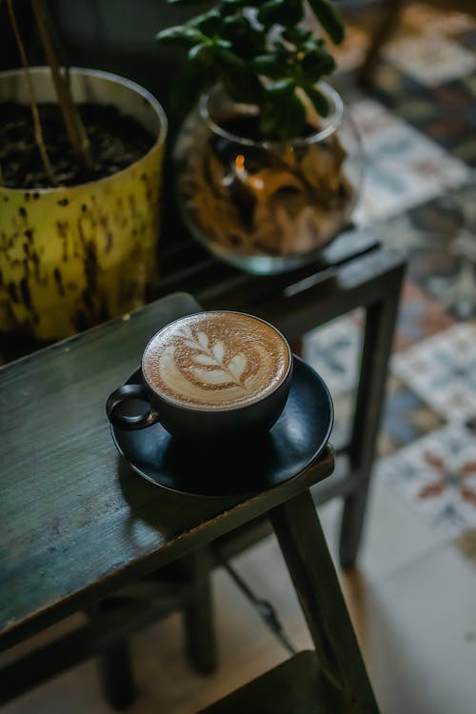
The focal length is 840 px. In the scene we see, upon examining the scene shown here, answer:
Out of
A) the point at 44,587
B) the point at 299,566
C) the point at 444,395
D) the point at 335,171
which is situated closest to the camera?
the point at 44,587

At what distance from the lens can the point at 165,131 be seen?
81 centimetres

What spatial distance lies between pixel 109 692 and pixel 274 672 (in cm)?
55

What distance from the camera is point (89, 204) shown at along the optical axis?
2.41ft

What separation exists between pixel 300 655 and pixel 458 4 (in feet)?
6.35

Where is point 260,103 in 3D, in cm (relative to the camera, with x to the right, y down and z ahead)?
(2, -25, 83)

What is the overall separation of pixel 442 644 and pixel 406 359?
25.6 inches

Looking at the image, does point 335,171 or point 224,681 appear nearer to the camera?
point 335,171

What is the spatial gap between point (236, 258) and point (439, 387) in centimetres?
93

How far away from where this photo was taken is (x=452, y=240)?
207cm

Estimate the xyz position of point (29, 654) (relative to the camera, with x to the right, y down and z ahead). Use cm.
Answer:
(-27, 38, 109)

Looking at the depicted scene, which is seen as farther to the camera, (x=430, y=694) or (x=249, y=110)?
(x=430, y=694)

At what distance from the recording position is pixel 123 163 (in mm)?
817

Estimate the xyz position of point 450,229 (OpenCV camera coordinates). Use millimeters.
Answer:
(529, -316, 2096)

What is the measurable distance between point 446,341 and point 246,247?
3.38ft

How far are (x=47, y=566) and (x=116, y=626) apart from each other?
1.98 feet

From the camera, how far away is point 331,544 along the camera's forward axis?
4.88 feet

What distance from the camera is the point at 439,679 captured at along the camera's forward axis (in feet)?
4.25

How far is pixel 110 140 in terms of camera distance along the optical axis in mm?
843

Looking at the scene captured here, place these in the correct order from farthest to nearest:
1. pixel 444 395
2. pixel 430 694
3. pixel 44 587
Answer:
pixel 444 395, pixel 430 694, pixel 44 587

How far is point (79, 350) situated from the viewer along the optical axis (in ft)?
2.31

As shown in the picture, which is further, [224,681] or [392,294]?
[224,681]

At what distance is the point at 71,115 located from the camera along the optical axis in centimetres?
78
